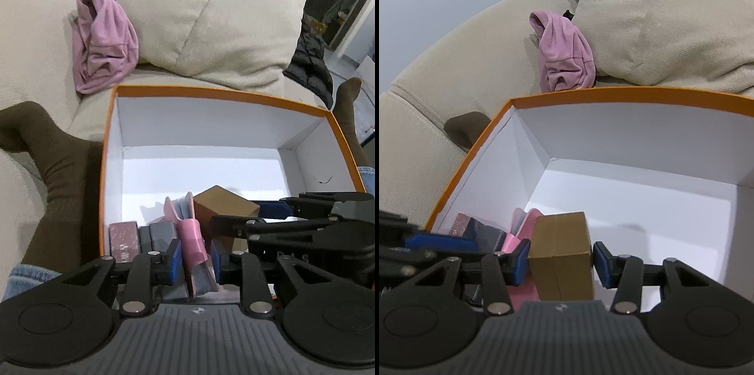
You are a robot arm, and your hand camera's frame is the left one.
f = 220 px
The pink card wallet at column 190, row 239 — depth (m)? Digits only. 0.186
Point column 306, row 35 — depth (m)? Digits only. 0.462
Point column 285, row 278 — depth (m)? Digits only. 0.075
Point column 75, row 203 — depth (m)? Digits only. 0.229
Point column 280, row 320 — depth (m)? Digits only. 0.051
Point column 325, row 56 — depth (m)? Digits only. 1.741
